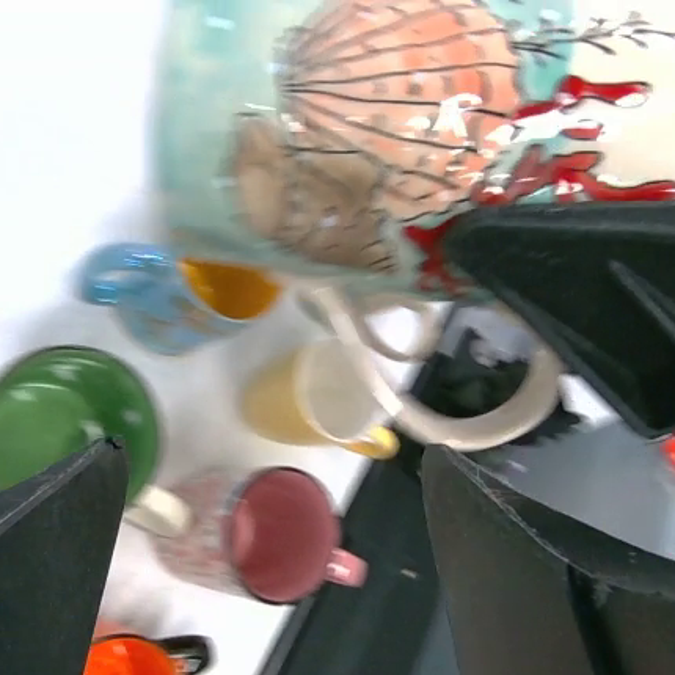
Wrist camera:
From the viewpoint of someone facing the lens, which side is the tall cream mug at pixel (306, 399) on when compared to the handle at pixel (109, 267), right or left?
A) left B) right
A
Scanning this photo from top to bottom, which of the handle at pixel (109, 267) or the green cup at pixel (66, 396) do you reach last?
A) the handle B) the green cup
B
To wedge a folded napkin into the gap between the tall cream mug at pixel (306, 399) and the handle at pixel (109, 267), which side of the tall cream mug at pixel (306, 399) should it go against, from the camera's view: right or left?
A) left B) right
A
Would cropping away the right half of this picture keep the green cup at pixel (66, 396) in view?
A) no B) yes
B
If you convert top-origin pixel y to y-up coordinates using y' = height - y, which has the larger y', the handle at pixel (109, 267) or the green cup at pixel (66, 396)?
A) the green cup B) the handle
B
